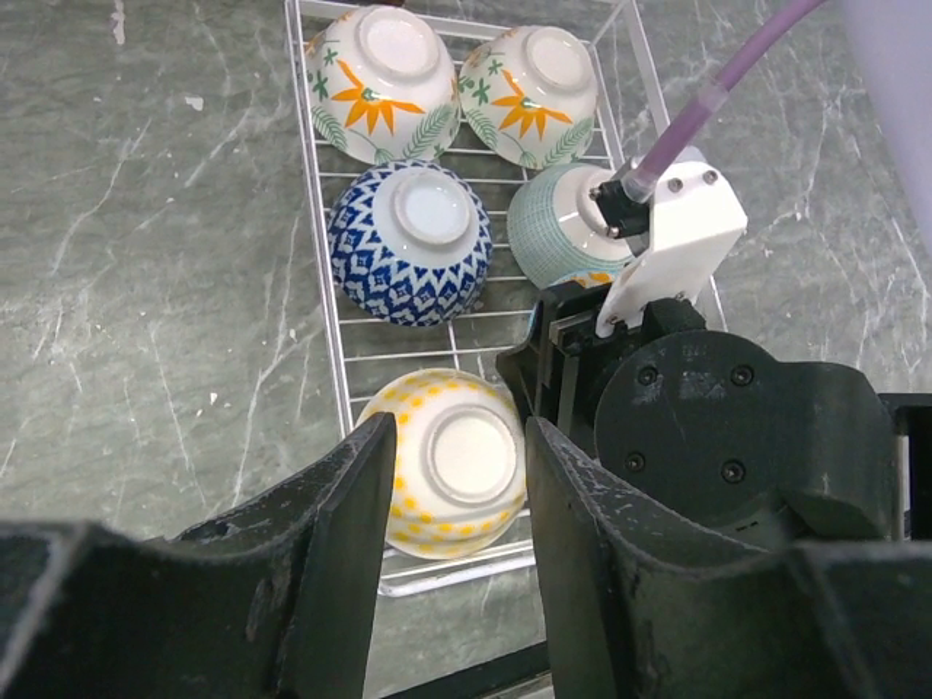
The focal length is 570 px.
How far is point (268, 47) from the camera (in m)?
0.45
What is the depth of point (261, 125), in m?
0.43
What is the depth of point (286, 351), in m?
0.40
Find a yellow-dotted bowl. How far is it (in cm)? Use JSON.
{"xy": [460, 488], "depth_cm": 31.5}
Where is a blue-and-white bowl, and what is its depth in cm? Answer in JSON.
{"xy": [409, 233], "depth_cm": 33.6}
